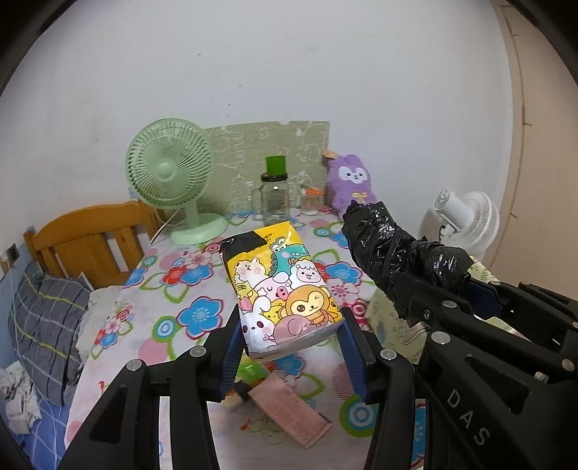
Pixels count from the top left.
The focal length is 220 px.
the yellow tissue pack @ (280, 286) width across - 4.5 cm.
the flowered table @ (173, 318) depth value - 32.8 cm.
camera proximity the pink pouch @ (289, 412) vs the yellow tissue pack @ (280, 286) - The yellow tissue pack.
